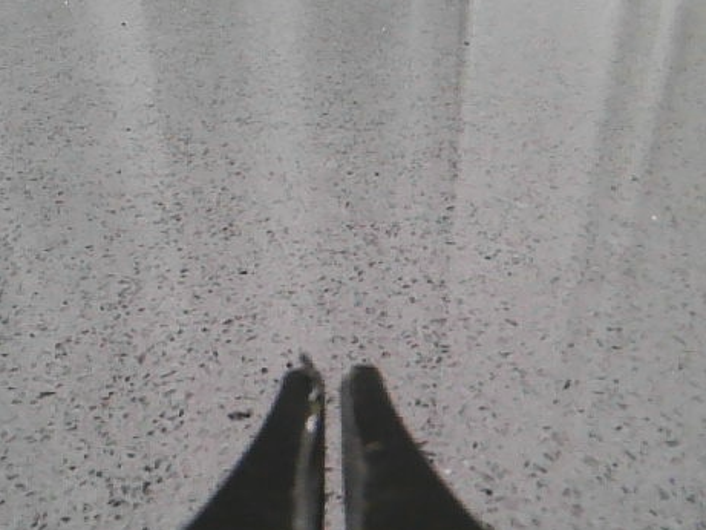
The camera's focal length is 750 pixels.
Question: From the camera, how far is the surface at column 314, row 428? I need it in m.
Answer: 0.095 m

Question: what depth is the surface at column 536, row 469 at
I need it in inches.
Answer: 7.4 in

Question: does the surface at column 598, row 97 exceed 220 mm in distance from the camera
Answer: yep

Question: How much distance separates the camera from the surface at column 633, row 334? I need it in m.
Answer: 0.232 m

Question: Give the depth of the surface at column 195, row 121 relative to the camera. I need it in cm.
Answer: 36.5 cm

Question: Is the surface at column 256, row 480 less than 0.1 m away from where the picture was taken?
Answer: yep

